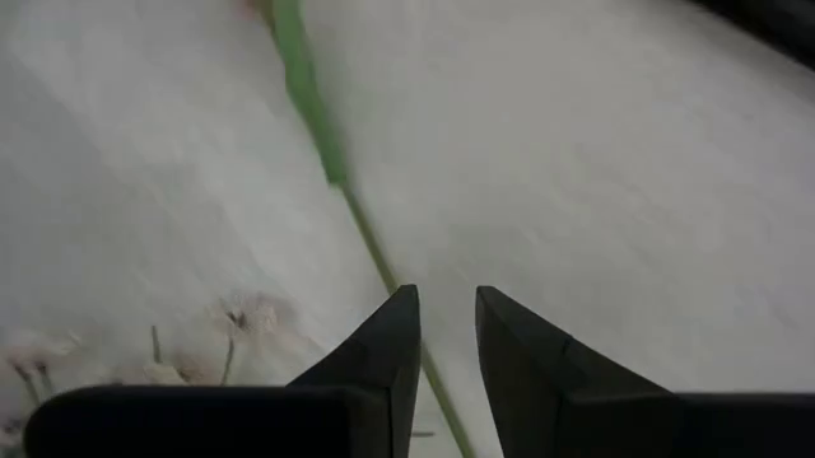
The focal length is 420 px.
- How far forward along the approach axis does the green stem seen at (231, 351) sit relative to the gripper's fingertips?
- 0.057 m
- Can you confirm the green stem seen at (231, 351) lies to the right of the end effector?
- no
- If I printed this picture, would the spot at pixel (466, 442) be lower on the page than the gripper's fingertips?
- yes
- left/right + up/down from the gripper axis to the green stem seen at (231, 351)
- left: 0.091 m; down: 0.059 m
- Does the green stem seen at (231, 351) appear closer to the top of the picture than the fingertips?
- no
